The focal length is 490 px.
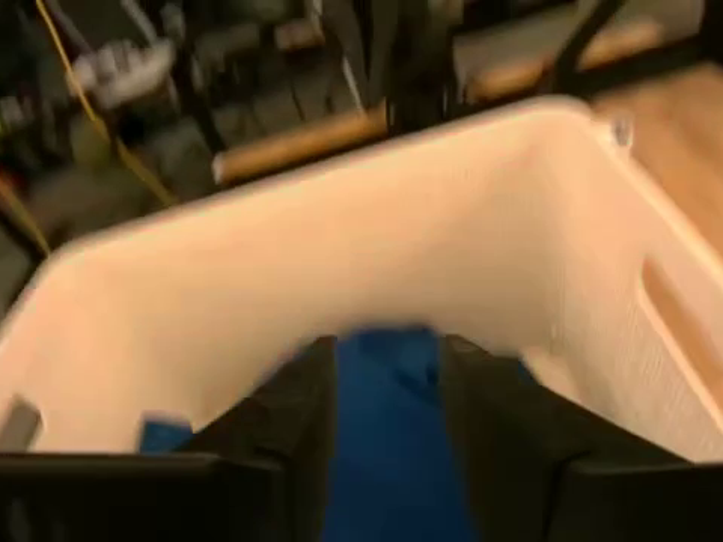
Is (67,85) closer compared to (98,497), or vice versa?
(98,497)

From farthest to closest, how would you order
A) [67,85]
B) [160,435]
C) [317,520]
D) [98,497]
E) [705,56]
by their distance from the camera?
[67,85] → [705,56] → [160,435] → [317,520] → [98,497]

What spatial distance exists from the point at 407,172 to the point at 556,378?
203 mm

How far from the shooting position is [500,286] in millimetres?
373

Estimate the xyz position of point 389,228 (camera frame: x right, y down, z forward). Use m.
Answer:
(0.018, -0.029, 0.336)

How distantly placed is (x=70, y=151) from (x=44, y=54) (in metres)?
0.58

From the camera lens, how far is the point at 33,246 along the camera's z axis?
2.57 metres

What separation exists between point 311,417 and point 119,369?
1.162ft

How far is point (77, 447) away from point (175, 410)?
10.1 centimetres

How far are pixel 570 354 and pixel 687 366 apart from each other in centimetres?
16.3

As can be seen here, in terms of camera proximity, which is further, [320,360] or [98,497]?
[320,360]

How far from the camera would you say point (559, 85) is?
0.68 metres

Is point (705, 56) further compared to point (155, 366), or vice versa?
point (705, 56)

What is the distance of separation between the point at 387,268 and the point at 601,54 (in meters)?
0.56

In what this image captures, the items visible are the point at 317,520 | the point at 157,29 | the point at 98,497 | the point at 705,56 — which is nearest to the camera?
the point at 98,497

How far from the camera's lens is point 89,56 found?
94.31 inches

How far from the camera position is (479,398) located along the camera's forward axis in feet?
0.26

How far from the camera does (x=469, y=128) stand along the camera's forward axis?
0.29 m

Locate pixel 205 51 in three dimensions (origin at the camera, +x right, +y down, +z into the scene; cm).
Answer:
(-31.2, -43.7, 95.2)

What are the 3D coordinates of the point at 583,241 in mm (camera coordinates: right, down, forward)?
(132, -17, 299)

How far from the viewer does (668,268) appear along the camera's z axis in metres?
0.20

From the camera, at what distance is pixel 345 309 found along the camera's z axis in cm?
38.3

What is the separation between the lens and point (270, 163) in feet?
2.72
